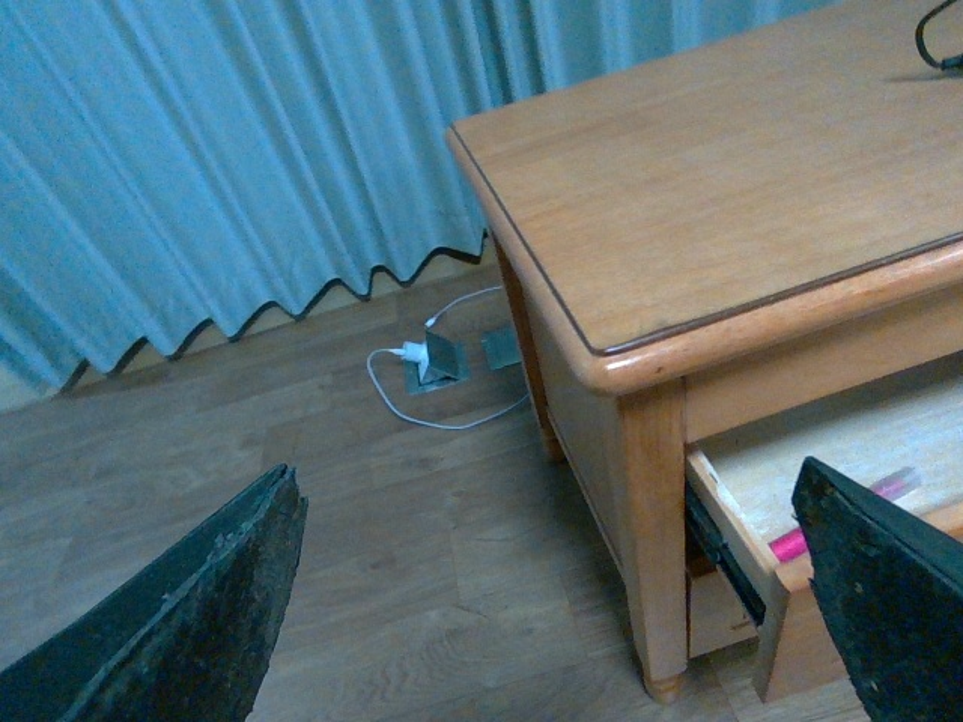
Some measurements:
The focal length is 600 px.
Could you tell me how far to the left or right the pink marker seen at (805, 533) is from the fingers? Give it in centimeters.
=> It comes to 4 cm to the right.
